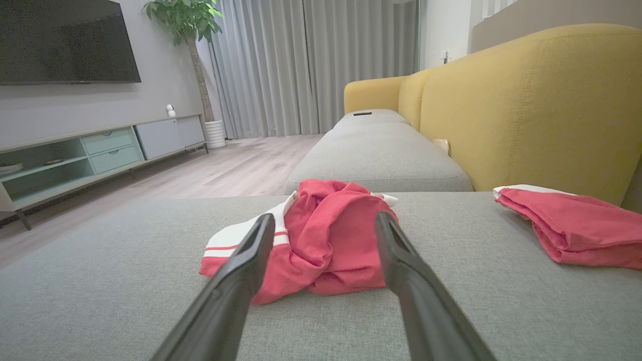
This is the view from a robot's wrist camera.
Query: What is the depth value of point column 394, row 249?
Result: I'd say 8.4 centimeters.
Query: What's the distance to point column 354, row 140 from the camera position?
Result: Roughly 104.8 centimeters from the viewpoint.
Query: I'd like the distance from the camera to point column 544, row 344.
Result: The depth is 18.6 centimeters.
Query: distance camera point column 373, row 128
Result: That's 133.4 centimeters.
